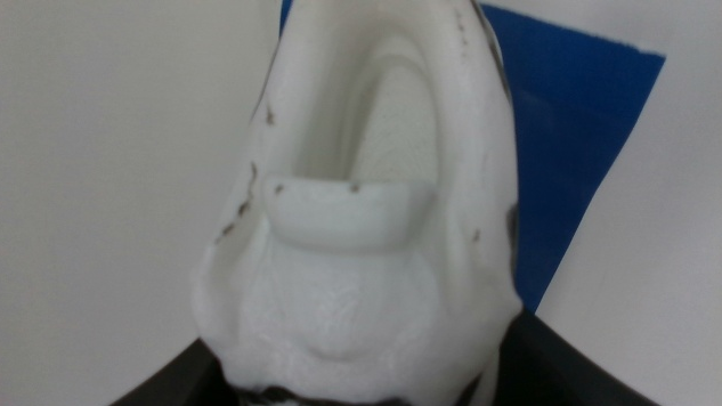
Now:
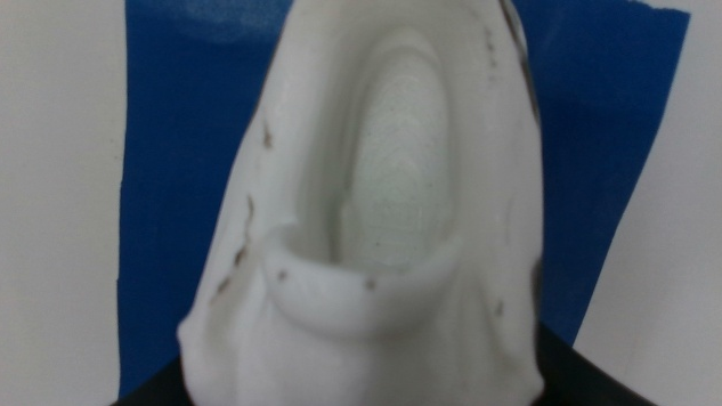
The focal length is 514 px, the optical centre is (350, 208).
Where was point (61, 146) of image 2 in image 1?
[225, 105]
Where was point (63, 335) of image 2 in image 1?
[208, 230]
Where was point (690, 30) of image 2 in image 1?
[664, 67]
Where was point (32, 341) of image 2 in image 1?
[186, 232]
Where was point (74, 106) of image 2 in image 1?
[237, 79]
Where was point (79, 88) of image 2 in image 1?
[242, 68]
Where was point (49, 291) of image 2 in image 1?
[203, 200]
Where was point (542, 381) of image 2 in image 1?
on the gripper
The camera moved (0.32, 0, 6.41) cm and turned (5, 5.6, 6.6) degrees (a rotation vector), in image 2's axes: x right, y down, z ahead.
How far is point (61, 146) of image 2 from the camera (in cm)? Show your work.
In image 1: (225, 105)
Lens distortion: small
Corrected for the turn = (225, 105) rotated by (-5, -5.6, -6.6) degrees = (164, 167)
Shift in x = 164 - 61 = 103 px
Pixels from centre = 164 - 350 = -186 px
Depth = (focal length * move right - pixels from centre * move ahead) / shift = (514 * 0.32 - (-186) * 6.41) / 103 = (164.48 - (-1192.26)) / 103 = 1356.74 / 103 = 13.2 cm
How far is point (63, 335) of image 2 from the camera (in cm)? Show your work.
In image 1: (208, 230)
Lens distortion: small
Corrected for the turn = (208, 230) rotated by (-5, -5.6, -6.6) degrees = (157, 297)
Shift in x = 157 - 63 = 94 px
Pixels from centre = 157 - 350 = -193 px
Depth = (focal length * move right - pixels from centre * move ahead) / shift = (514 * 0.32 - (-193) * 6.41) / 94 = (164.48 - (-1237.13)) / 94 = 1401.61 / 94 = 14.9 cm
